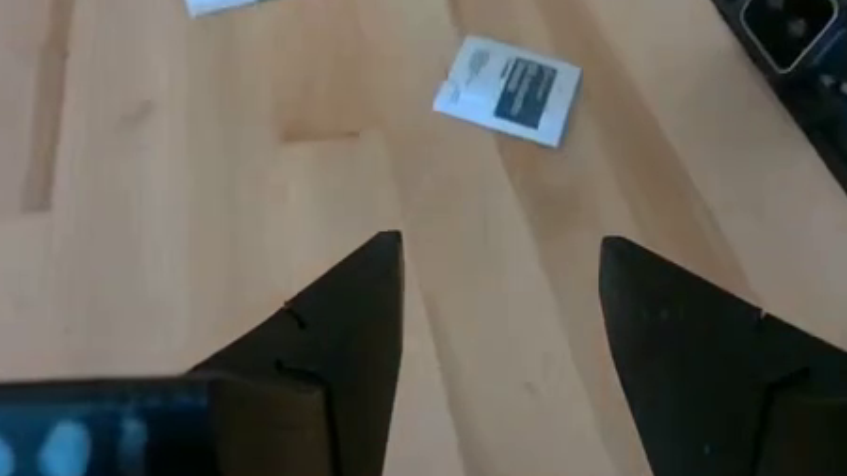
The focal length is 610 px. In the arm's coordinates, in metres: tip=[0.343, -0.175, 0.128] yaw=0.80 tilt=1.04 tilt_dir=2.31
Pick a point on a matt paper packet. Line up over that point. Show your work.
Matt paper packet: at (505, 91)
Spot straight below the gripper: (451, 434)
Gap right in the picture ~ 0.022 m
Gap up in the picture ~ 0.143 m
Picture right, in the arm's axes = (cos(yaw), sin(yaw)) = (cos(0.80), sin(0.80)) = (0.697, 0.717)
Picture up, in the arm's axes = (-sin(yaw), cos(yaw)) = (-0.717, 0.697)
Move = gap right * picture right + gap up * picture up = 0.022 * (0.697, 0.717) + 0.143 * (-0.717, 0.697) = (-0.087, 0.115) m
New position = tip + move = (0.343, -0.175) + (-0.087, 0.115) = (0.256, -0.060) m
Distance to move = sqrt((-0.087)**2 + 0.115**2) = 0.144 m
Lined up to begin with (within 0.02 m)? 0.144 >= 0.02, so no
